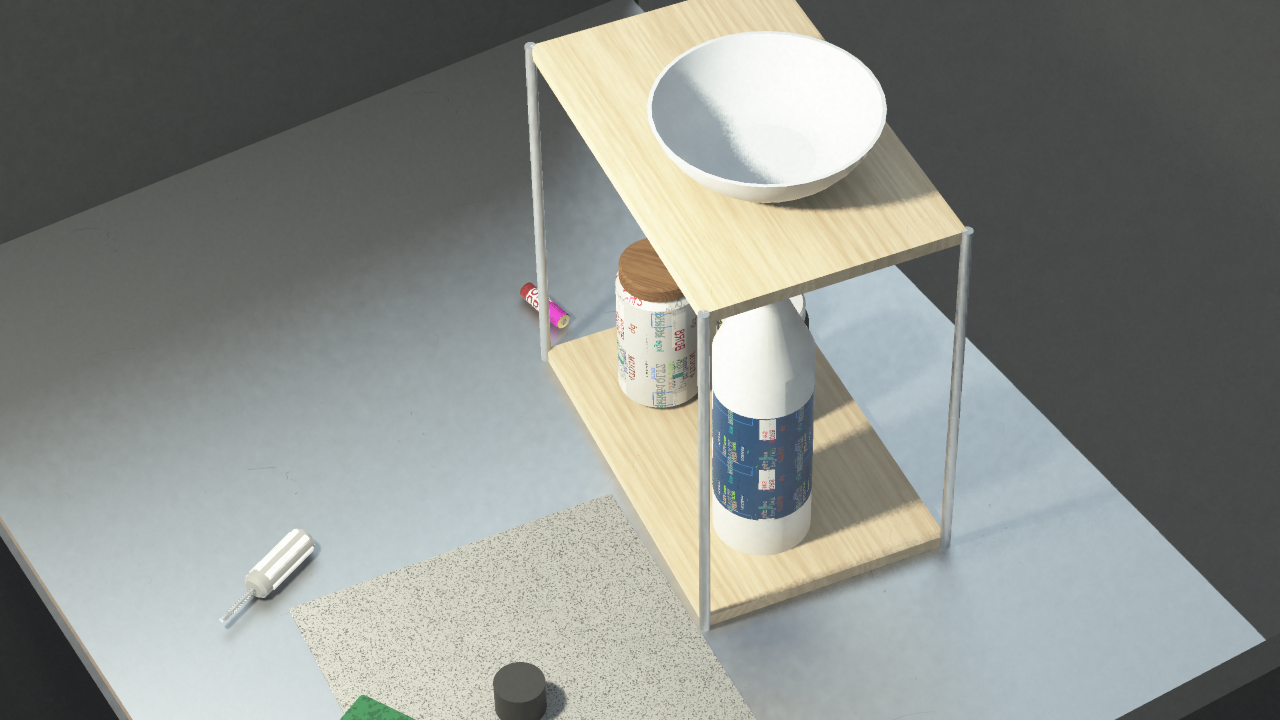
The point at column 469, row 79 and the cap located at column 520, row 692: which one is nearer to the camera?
the cap located at column 520, row 692
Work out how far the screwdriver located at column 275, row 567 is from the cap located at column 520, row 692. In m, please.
approx. 0.23 meters
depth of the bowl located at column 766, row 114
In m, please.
approx. 2.38 meters
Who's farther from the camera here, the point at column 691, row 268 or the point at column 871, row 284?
the point at column 871, row 284
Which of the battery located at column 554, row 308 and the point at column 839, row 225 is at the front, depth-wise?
the point at column 839, row 225
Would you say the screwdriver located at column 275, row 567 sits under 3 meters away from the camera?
yes
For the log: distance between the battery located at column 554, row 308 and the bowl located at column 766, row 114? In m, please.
approx. 0.38 meters
